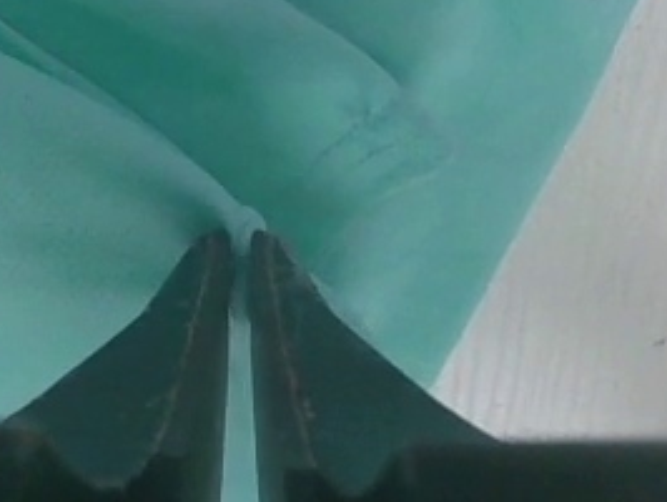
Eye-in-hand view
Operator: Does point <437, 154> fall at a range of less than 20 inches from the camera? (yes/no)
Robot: yes
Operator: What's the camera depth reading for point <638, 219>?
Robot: about 10.1 inches
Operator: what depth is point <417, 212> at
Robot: about 8.4 inches
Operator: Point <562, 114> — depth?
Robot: about 8.3 inches
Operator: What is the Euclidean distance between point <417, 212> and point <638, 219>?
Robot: about 2.9 inches
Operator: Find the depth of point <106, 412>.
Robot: about 3.2 inches
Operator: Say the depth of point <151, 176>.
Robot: about 6.1 inches
